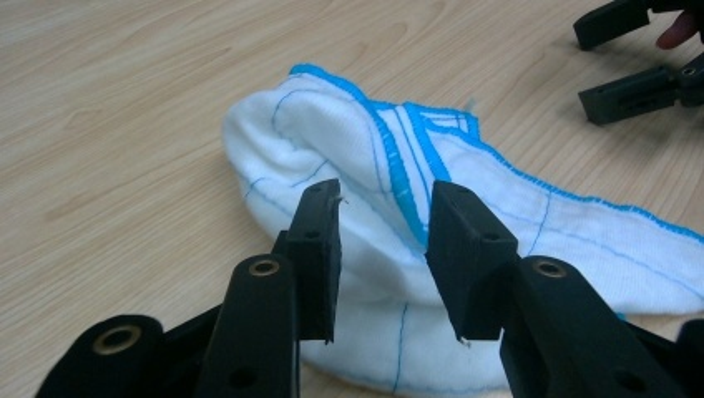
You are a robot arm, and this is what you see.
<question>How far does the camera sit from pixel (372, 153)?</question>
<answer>Pixel (372, 153) sits about 0.131 metres away.</answer>
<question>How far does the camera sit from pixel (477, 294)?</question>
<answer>Pixel (477, 294) sits about 0.076 metres away.</answer>
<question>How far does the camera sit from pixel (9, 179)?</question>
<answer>Pixel (9, 179) sits about 0.184 metres away.</answer>
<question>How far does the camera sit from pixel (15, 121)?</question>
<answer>Pixel (15, 121) sits about 0.207 metres away.</answer>
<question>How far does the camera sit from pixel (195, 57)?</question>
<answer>Pixel (195, 57) sits about 0.246 metres away.</answer>
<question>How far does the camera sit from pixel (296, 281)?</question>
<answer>Pixel (296, 281) sits about 0.070 metres away.</answer>
